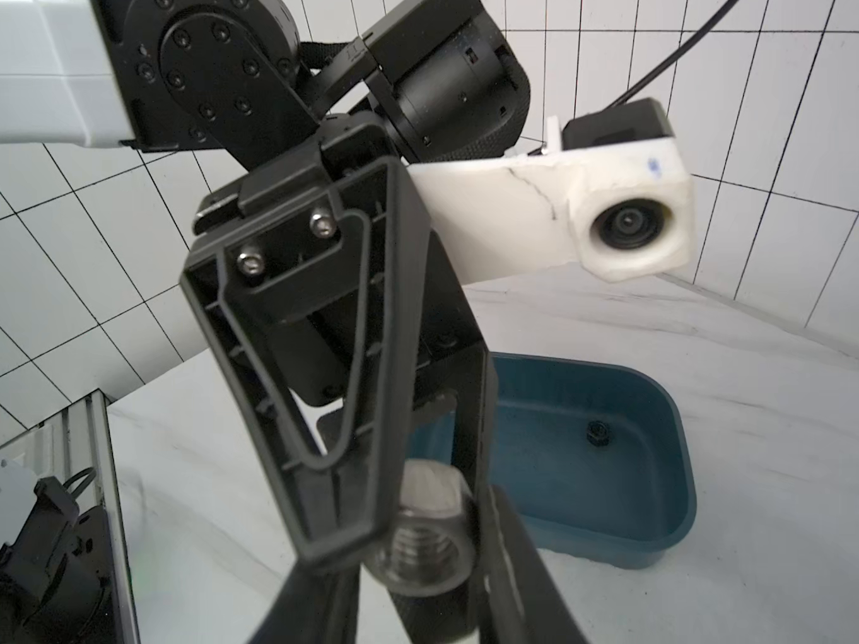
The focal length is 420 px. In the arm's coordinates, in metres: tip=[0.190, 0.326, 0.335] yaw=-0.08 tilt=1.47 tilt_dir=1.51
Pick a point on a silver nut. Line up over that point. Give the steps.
Silver nut: pixel (424, 557)
Going straight down, the gripper lands at: (421, 509)
Offset right in the picture ≈ 0.001 m
Offset up in the picture ≈ -0.008 m
Picture right, in the arm's axes = (cos(yaw), sin(yaw)) = (cos(-0.08), sin(-0.08)) = (0.997, -0.080)
Picture up, in the arm's axes = (-sin(yaw), cos(yaw)) = (0.080, 0.997)
Move = offset right * picture right + offset up * picture up = 0.001 * (0.997, -0.080) + (-0.008) * (0.080, 0.997) = (0.000, -0.008) m
Target = tip + move = (0.190, 0.326) + (0.000, -0.008) = (0.190, 0.318) m
Distance to move = sqrt(0.000^2 + (-0.008)^2) = 0.008 m
Lined up already (within 0.02 m)? 0.008 < 0.02, so yes
